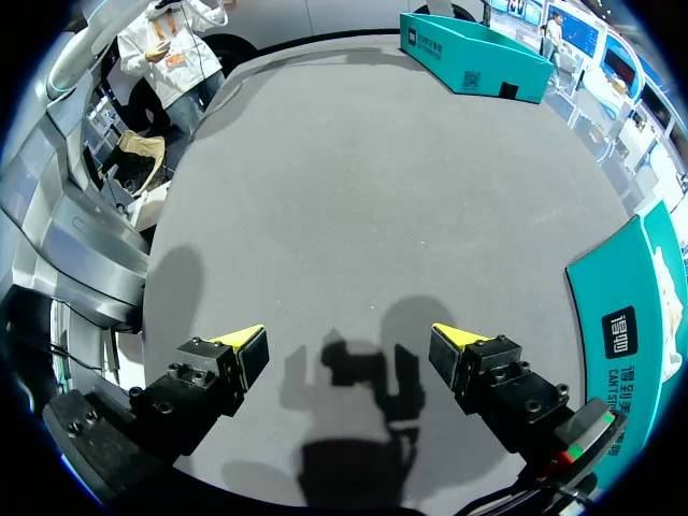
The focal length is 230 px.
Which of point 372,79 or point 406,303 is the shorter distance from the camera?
point 406,303
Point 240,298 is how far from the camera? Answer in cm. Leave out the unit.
23.8
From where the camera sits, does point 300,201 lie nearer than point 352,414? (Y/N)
N.
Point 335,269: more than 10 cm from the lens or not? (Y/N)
Y.
